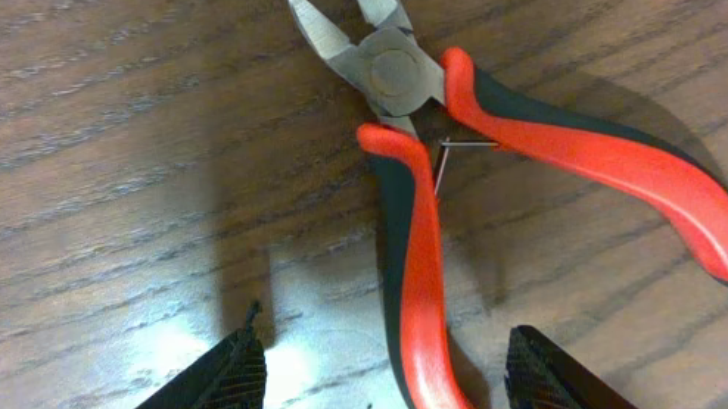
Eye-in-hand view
Ranking the spot at <316, 381> and the spot at <177, 28> by depth, the farther comes out as the spot at <316, 381>.
Taking depth into account, the spot at <177, 28> and the spot at <316, 381> are 77 millimeters apart.
The distance between the lens and the spot at <715, 38> is 92 millimeters.
The spot at <291, 11> and the spot at <719, 174> are 96 millimeters apart.
The actual distance between the spot at <355, 99> and the spot at <571, 3> is close to 45 millimeters.
Along the camera's viewing axis, the spot at <571, 3> is 88 millimeters out.
Looking through the camera, the spot at <291, 11> is about 86 millimeters away.
